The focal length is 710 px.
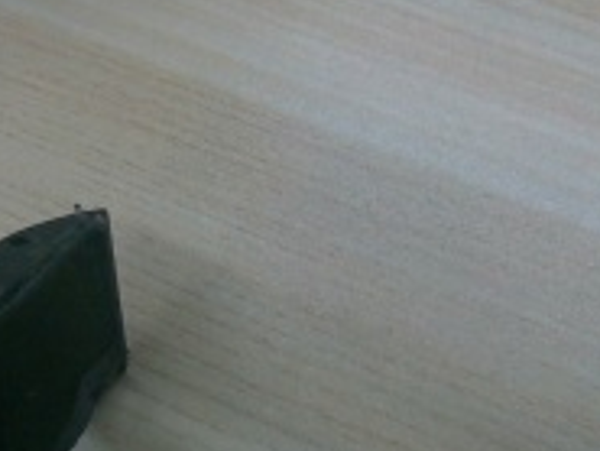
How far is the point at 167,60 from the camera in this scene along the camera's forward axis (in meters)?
0.123

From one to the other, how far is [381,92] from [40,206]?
5.6cm

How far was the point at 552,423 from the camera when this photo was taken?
0.091m

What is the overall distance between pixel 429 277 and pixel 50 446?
0.172ft

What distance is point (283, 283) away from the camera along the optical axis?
10.4 centimetres

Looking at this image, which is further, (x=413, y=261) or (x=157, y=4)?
(x=157, y=4)

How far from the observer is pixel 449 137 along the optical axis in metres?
0.110

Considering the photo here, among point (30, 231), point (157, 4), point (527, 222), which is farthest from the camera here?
point (157, 4)

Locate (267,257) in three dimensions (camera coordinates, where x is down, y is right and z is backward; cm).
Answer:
(0.5, -0.4, -10.6)

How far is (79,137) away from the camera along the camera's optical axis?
11.9cm

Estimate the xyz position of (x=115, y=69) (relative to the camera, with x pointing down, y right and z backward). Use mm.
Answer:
(-27, -31, -124)

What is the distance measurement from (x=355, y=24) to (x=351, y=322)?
0.054 m

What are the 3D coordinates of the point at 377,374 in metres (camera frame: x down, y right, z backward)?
(0.020, 0.011, -0.097)

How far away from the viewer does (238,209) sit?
110mm

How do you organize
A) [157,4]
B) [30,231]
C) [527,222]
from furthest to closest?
[157,4]
[527,222]
[30,231]

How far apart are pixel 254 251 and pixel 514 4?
0.206ft

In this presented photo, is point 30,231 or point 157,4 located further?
point 157,4

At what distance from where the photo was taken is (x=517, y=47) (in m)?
0.116

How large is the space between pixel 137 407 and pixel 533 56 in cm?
8.2

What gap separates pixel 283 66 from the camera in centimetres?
12.0

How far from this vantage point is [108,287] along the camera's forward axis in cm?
8.5

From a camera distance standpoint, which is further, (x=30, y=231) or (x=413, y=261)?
(x=413, y=261)

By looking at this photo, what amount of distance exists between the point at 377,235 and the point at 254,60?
39 mm
